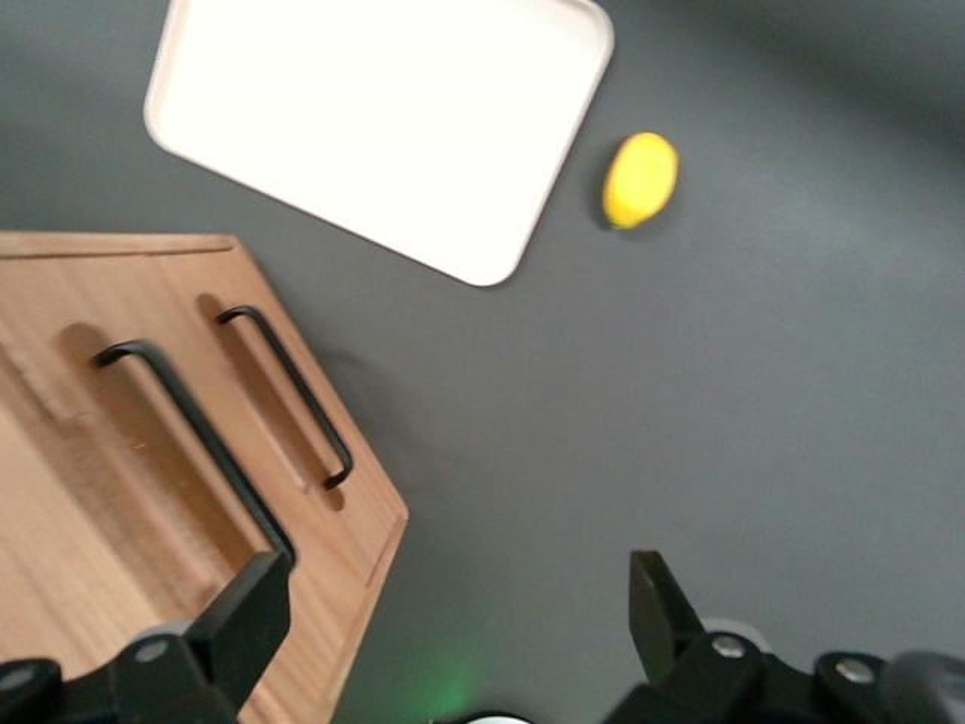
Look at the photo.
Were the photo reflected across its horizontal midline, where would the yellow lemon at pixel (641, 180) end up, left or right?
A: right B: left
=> A
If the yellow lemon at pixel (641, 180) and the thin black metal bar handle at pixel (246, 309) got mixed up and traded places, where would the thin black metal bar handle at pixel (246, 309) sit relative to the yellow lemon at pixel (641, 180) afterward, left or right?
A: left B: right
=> B
